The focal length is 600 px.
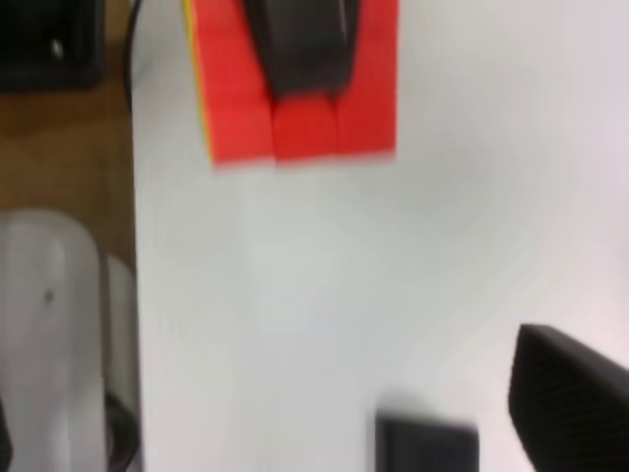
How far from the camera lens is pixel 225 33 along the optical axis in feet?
0.586

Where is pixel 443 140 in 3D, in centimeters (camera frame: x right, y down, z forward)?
(9.1, -8.0, 44.8)

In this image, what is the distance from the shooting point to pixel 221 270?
0.427m

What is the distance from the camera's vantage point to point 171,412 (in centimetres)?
40.6

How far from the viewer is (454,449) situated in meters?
0.388

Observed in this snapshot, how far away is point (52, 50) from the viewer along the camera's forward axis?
45.1 cm

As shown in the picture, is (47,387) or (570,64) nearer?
(570,64)

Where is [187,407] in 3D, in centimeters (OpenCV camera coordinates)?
(-8.9, 10.6, 40.6)

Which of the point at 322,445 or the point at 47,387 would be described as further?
the point at 47,387

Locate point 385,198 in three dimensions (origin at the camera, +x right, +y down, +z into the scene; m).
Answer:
(0.048, -0.037, 0.438)

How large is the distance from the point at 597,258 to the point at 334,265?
18.4 centimetres

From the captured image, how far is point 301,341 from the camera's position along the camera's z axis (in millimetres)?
415

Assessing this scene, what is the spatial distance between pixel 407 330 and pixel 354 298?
4.3cm

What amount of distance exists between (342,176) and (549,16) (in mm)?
206

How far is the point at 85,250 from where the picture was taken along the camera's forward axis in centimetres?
65.4

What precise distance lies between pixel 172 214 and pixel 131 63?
12.8 centimetres

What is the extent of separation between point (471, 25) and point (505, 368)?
0.260m

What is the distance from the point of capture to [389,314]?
419mm

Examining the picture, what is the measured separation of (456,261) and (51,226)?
1.485 feet

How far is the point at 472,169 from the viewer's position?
44.2 centimetres
